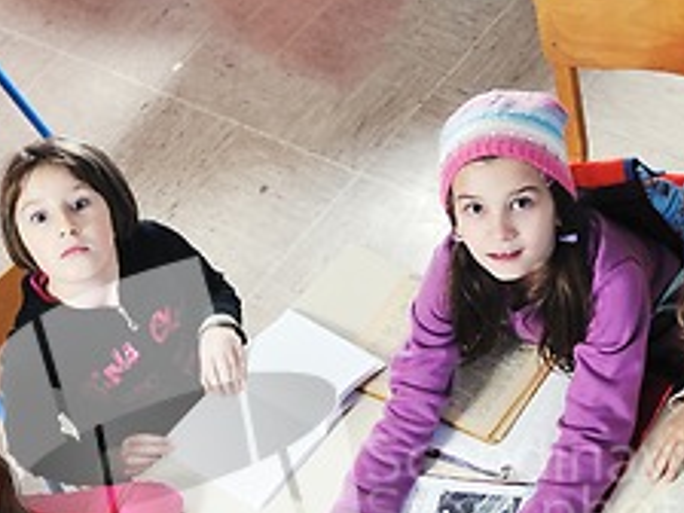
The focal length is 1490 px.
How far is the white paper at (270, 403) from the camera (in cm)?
219.1
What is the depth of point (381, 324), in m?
2.23
